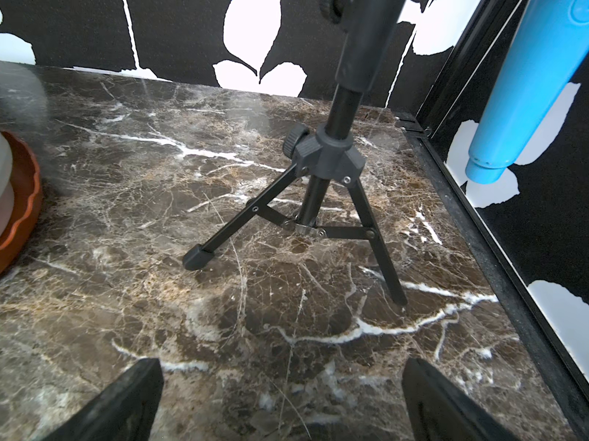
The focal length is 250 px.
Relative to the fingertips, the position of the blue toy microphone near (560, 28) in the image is higher.
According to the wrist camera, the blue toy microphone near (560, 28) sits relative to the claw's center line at 0.115 meters up.
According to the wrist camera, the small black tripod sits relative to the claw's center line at 0.057 meters up.
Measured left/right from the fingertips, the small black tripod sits 0.026 meters right.
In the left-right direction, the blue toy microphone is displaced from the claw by 0.133 meters right.
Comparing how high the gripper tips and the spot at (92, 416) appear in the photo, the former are higher.
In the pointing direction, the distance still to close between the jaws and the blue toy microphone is 0.084 meters.
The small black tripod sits 0.146 meters from the camera.
